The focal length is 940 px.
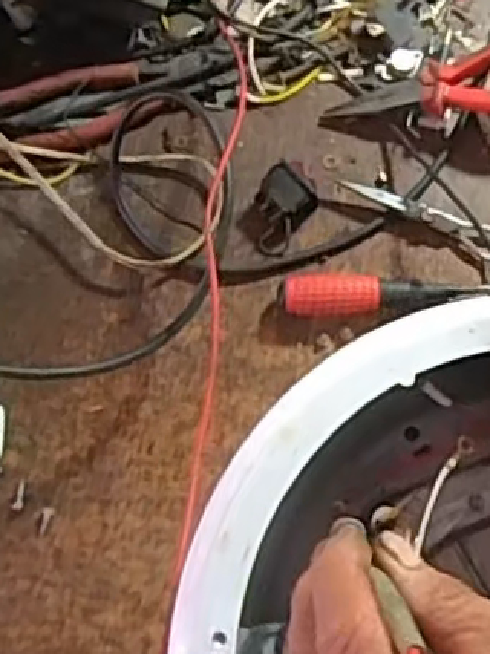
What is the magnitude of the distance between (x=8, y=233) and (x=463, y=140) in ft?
0.93

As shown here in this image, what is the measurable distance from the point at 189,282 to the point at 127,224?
5.6 cm

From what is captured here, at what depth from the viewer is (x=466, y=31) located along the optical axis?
0.58m

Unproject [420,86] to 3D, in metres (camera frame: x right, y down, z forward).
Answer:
(0.106, -0.146, 0.548)

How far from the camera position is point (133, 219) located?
572mm

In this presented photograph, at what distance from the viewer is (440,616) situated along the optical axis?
28.8cm

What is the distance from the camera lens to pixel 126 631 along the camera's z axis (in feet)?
1.67

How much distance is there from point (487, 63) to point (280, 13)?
138 mm

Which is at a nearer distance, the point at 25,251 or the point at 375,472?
the point at 375,472

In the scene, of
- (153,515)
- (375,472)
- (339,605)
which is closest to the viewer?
(339,605)

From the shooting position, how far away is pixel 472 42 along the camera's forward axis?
57.8 cm

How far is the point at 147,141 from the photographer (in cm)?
58.2

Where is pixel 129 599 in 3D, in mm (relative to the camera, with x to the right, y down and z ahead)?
(-59, 140, 513)

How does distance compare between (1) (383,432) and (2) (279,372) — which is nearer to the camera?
(1) (383,432)

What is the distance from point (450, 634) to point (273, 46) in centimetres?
40.0

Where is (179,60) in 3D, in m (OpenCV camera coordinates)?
(-0.041, -0.168, 0.581)

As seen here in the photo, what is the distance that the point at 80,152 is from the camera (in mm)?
578

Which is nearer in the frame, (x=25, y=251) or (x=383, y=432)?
(x=383, y=432)

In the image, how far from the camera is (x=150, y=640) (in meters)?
0.51

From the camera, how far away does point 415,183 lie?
556mm

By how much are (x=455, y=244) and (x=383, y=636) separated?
32.2cm

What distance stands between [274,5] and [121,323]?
225 mm

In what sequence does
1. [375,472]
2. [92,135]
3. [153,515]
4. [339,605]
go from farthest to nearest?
[92,135] > [153,515] > [375,472] > [339,605]
